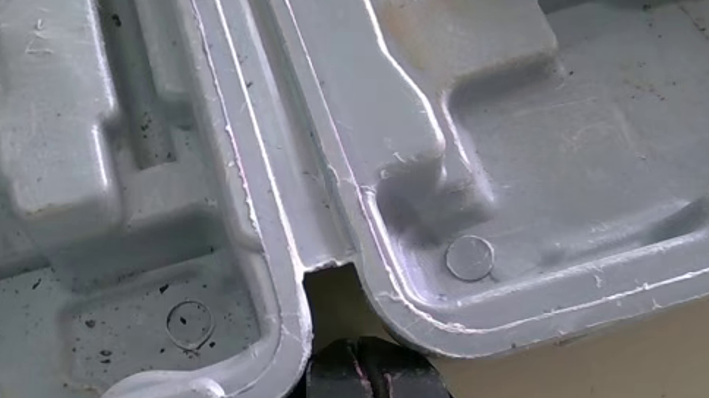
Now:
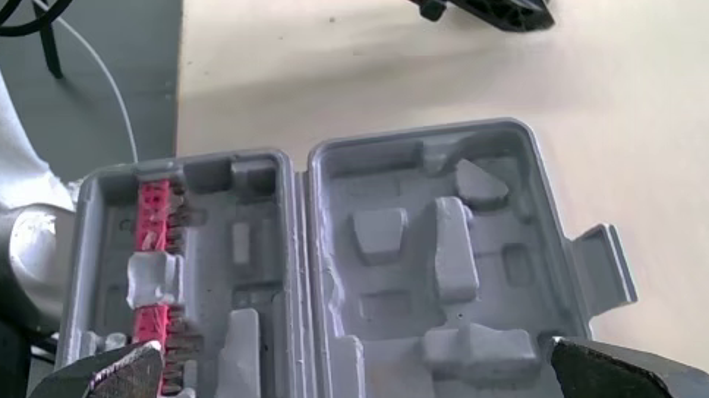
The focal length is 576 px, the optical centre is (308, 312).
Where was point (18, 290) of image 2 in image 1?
out of view
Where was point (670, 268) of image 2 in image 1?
out of view
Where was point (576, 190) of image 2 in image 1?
out of view
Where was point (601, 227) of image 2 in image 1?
out of view
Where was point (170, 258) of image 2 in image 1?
out of view
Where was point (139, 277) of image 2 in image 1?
out of view
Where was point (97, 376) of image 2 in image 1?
on the gripper
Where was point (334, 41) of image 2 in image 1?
out of view
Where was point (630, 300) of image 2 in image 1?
out of view
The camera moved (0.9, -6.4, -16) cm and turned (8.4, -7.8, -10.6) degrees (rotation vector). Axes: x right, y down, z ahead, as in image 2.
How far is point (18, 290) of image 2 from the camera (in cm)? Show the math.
Same point in image 1: out of view, so can't triangulate
Estimated depth ≈ 39.6 cm
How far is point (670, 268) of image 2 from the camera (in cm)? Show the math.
Same point in image 1: out of view, so can't triangulate
Estimated depth ≈ 27.6 cm
